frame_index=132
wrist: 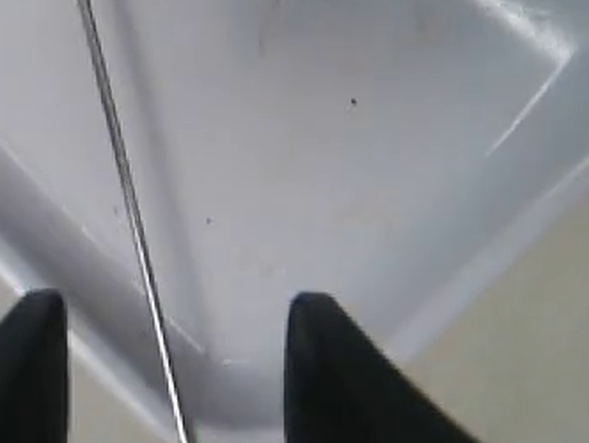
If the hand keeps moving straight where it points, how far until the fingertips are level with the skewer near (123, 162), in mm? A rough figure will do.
70 millimetres
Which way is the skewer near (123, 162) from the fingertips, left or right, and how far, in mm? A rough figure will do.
12 millimetres left
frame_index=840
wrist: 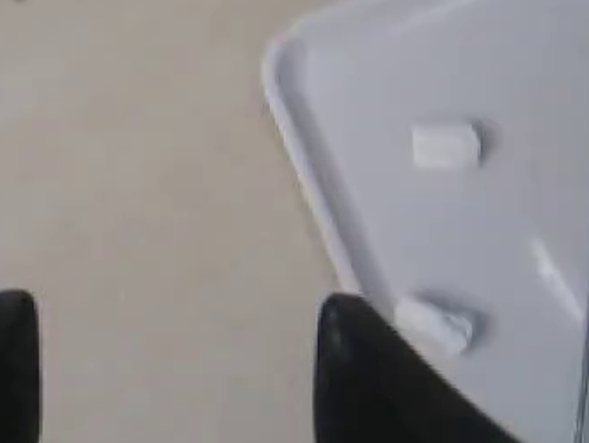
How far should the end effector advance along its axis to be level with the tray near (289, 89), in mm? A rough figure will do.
292 millimetres
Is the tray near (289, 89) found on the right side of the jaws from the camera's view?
Yes
